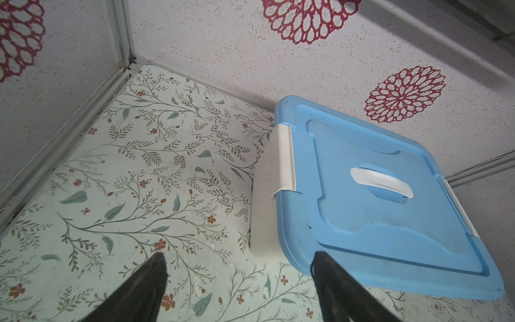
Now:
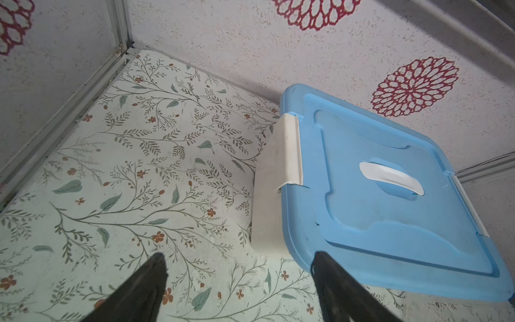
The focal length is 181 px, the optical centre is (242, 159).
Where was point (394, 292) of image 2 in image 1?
[393, 295]
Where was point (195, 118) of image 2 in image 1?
[194, 128]
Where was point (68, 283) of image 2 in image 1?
[74, 290]
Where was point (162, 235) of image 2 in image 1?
[164, 242]
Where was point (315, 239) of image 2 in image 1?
[308, 241]
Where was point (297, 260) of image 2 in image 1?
[293, 263]
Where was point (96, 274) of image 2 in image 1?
[101, 282]
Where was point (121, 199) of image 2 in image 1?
[124, 208]
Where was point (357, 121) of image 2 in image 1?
[348, 129]
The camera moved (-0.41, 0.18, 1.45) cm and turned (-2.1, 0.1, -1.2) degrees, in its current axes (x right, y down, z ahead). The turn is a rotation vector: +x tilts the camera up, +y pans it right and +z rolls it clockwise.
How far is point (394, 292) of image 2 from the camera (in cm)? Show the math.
In image 1: (393, 295)
Lens distortion: small, but non-square pixels can throw off triangulation
Estimated depth ≈ 37.8 cm
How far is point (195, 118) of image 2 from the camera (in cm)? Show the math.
In image 1: (194, 128)
Lens distortion: small
With the camera's turn undone = (194, 128) rotated by (2.1, -0.1, 1.2) degrees = (194, 120)
Parallax in y = 120 − 118 = 2 px, too small to triangulate
Estimated depth ≈ 41.0 cm
